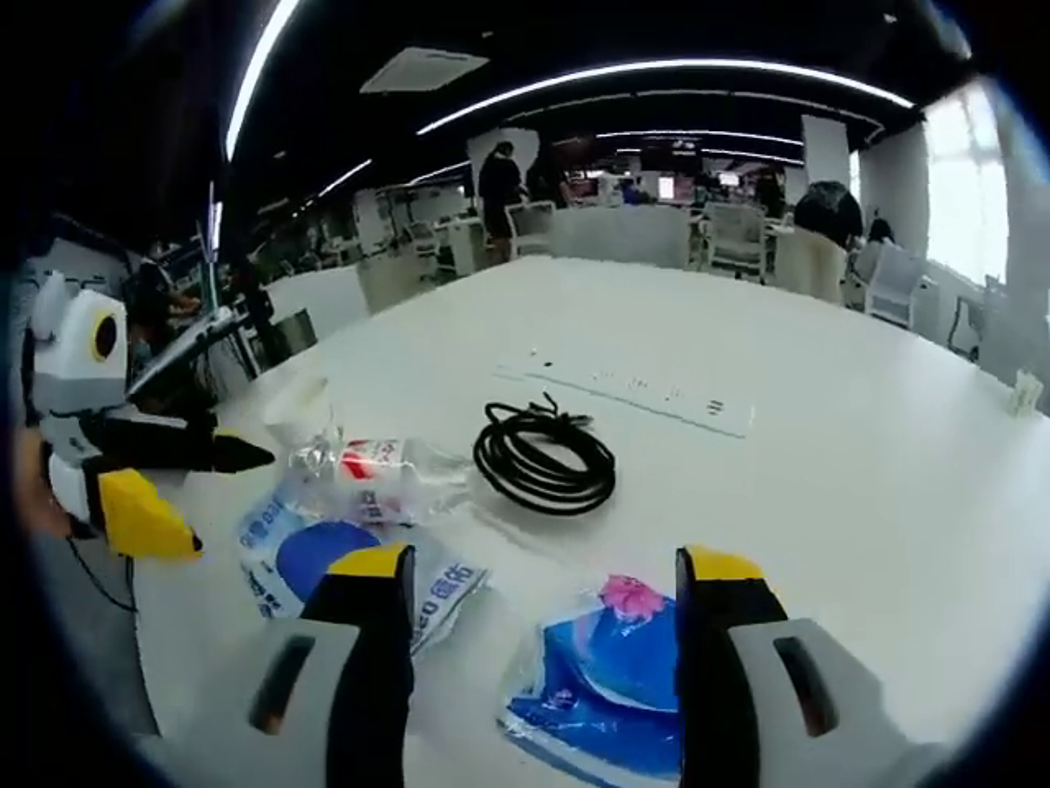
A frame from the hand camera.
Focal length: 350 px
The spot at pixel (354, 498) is forty-two millimetres above the table.
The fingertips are eighty millimetres off the table.
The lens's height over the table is one hundred ninety-eight millimetres.
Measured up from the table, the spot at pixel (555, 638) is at thirty-four millimetres.
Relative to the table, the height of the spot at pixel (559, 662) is twenty-eight millimetres.
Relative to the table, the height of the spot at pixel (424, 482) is forty-one millimetres.
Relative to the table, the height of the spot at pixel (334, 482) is fifty-four millimetres.
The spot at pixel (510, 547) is zero millimetres above the table.
